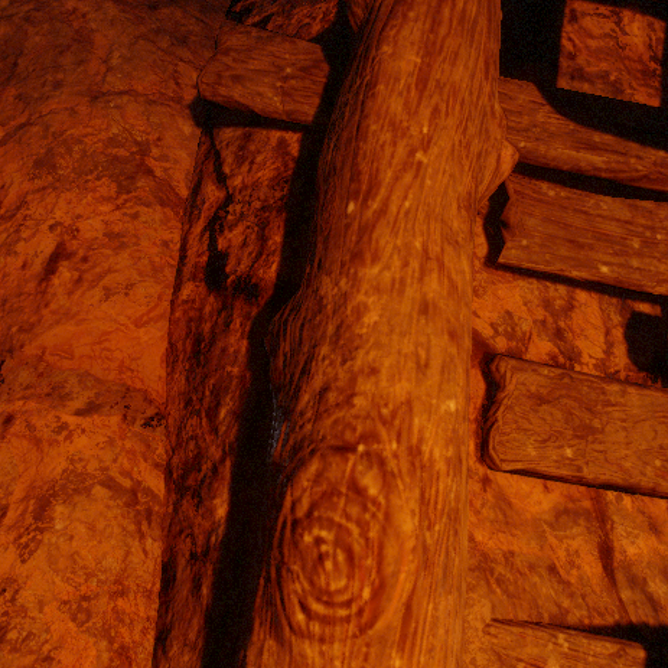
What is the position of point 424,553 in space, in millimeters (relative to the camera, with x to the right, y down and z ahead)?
(113, 275, 609)

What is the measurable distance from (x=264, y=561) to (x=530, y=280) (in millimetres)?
1008

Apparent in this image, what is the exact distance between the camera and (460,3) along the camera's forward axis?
0.85 m

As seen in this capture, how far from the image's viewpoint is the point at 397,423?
2.06 feet

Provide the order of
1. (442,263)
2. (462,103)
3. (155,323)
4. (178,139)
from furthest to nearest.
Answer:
(178,139) > (155,323) > (462,103) > (442,263)

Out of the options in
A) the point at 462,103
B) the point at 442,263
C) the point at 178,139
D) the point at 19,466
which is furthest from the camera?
the point at 178,139

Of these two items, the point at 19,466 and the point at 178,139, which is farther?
the point at 178,139

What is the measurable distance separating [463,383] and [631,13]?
1683 millimetres

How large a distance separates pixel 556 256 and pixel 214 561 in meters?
1.07

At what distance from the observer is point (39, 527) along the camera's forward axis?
3.18ft

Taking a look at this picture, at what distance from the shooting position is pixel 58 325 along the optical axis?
1.15 m

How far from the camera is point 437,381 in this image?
2.23ft

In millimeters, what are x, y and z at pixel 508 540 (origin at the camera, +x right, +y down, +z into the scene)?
(373, 441, 1047)

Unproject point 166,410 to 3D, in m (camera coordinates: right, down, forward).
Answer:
(-0.44, 0.20, 1.20)

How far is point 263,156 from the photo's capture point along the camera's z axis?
4.26 ft

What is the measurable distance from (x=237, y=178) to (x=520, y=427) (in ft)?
3.23

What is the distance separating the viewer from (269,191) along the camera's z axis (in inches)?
49.3

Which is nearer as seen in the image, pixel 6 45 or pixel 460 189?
pixel 460 189

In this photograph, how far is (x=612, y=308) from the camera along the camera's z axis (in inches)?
54.2

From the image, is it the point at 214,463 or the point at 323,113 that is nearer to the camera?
the point at 214,463

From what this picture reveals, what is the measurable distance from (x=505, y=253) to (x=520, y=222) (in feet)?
0.32

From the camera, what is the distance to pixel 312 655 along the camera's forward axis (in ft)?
1.93

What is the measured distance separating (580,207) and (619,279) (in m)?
0.21
